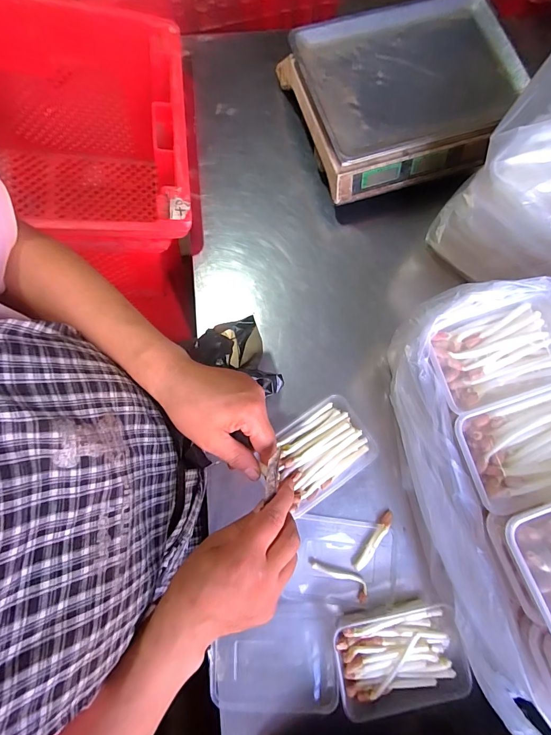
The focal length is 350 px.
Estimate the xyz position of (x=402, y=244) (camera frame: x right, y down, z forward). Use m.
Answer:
(0.227, -0.218, 0.611)

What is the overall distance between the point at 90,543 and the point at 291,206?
0.580 metres

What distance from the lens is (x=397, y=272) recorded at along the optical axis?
603mm

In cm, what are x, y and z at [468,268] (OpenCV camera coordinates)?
(30.6, -15.5, 54.0)

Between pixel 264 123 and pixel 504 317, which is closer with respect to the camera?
pixel 504 317

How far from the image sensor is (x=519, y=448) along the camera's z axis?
0.379 metres

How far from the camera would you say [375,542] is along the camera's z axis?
0.494m

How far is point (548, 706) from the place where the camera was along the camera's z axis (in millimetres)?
333

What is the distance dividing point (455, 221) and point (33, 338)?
0.532 meters

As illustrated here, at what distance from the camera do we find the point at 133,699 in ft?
0.834

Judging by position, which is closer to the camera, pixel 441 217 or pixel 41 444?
pixel 41 444

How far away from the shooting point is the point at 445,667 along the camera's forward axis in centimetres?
43.7

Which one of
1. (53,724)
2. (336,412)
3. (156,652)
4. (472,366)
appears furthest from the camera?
(336,412)

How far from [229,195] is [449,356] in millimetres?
470

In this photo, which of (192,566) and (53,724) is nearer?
(53,724)

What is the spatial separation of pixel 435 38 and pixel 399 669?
928 mm

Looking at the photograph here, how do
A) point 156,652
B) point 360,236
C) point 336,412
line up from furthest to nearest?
point 360,236
point 336,412
point 156,652

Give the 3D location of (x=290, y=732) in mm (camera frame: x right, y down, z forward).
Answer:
(21, 486, 459)

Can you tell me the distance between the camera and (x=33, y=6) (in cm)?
60.2

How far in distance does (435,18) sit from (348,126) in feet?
0.838

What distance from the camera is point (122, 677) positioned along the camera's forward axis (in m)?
0.258

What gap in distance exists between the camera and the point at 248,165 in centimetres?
64.0

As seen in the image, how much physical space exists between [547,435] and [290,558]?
12.48 inches
